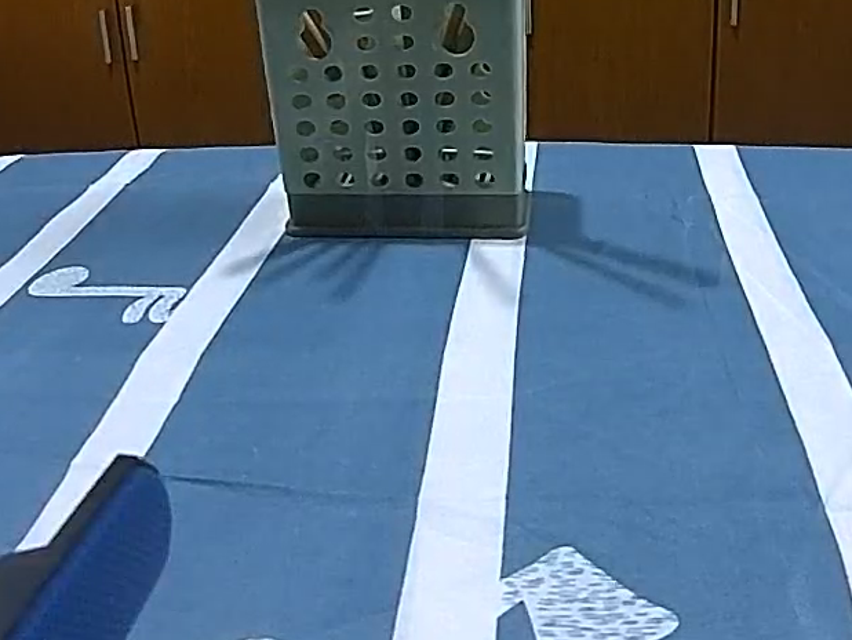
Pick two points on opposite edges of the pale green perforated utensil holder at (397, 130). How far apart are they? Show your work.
Real size ≈ 12.9 cm
Edges: (268, 88), (524, 88)
Apparent size = 524 - 268 = 256 px
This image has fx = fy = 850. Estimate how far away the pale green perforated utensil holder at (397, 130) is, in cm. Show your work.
Distance from the camera = focal length * real size / apparent size = 850 * 12.9 / 256 = 42.8 cm
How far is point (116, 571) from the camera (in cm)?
9.2
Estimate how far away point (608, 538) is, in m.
0.247
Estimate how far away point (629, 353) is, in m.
0.340
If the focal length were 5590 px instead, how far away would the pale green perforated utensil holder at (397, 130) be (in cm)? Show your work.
Distance from the camera = focal length * real size / apparent size = 5590 * 12.9 / 256 = 281.7 cm
